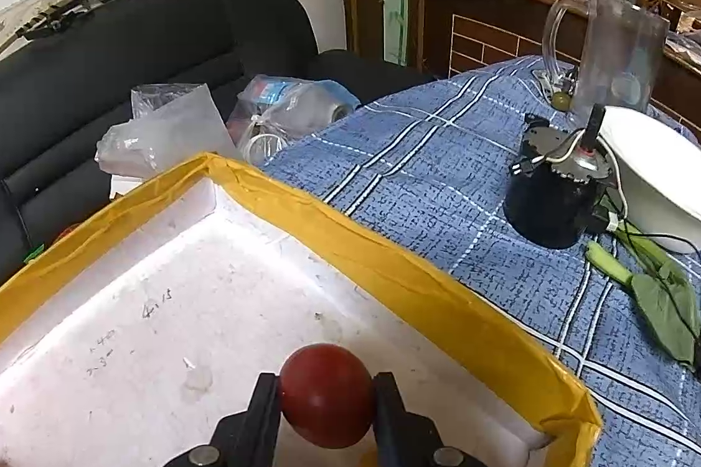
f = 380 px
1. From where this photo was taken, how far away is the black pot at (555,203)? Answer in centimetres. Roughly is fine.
~16 cm
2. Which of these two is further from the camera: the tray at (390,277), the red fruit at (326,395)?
the tray
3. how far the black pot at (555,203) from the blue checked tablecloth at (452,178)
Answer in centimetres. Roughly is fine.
~7 cm
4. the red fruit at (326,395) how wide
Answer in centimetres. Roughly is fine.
~3 cm
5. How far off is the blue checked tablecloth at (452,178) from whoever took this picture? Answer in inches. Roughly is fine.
~9 in
